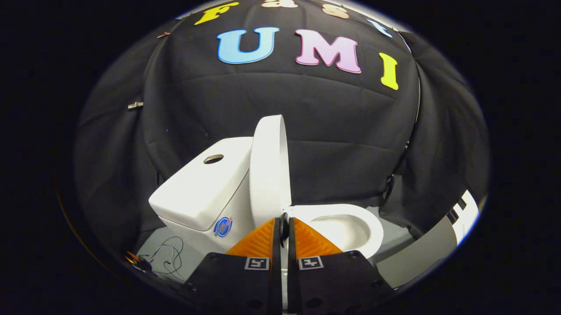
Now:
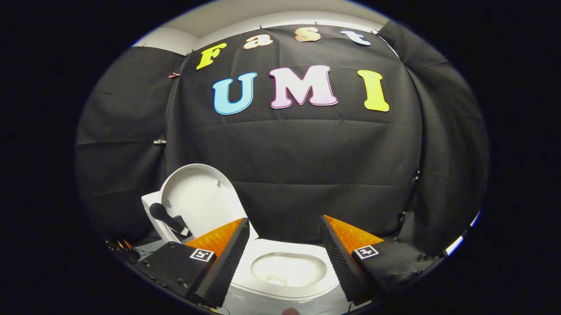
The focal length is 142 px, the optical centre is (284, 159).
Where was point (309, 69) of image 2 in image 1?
[337, 38]
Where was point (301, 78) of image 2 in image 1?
[330, 43]
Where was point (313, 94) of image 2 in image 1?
[340, 60]
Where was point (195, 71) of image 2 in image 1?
[193, 27]
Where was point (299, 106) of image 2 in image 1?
[325, 67]
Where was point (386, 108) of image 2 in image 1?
[396, 87]
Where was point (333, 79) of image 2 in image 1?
[359, 53]
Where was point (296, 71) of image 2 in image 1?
[324, 36]
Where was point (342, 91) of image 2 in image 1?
[365, 65]
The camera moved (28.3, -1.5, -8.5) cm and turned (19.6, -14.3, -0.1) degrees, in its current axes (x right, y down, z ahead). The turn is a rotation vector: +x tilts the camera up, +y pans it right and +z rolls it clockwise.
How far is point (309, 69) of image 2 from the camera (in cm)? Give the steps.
Match in image 1: (337, 38)
Lens distortion: too large to triangulate
Depth ~ 66.6 cm
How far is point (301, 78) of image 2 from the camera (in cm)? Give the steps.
Match in image 1: (330, 43)
Lens distortion: too large to triangulate
Depth ~ 68.8 cm
